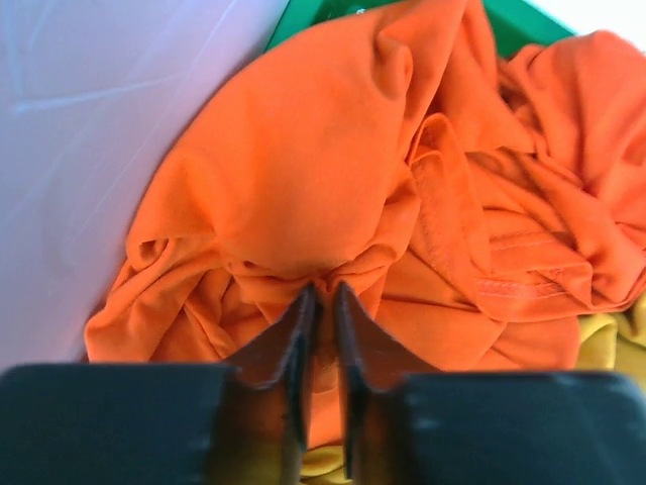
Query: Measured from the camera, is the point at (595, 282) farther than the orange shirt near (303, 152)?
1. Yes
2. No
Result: 1.
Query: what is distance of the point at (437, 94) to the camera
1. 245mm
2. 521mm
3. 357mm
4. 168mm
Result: 4.
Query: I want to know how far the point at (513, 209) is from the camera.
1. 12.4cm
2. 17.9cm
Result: 2.
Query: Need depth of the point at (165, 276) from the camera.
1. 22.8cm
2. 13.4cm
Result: 2.
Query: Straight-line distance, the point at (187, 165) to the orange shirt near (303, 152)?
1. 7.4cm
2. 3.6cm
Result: 2.
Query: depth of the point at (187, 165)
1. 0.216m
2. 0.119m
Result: 2.
